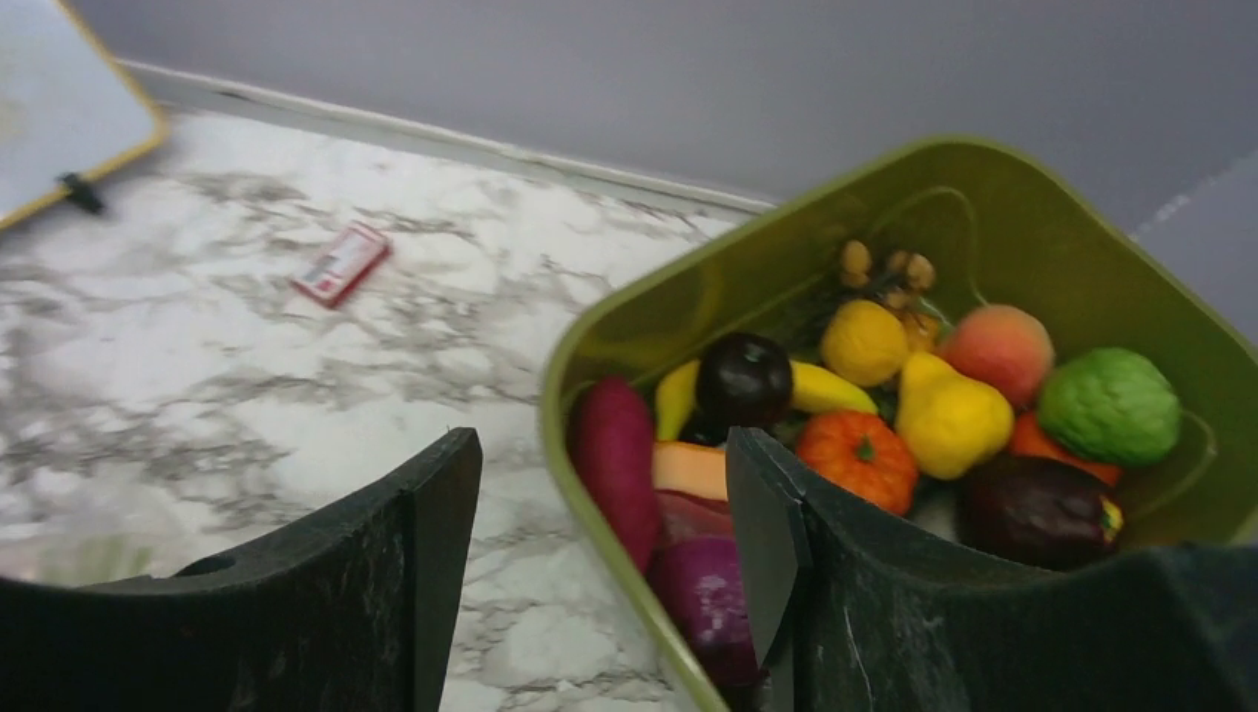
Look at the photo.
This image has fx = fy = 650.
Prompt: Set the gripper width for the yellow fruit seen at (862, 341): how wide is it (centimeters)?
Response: 5.7 cm

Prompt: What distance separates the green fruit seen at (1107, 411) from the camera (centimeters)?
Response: 37.5 cm

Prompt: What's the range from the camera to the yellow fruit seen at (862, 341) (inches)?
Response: 17.0 in

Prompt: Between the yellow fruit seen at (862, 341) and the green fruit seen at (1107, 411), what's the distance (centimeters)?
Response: 14.4 cm

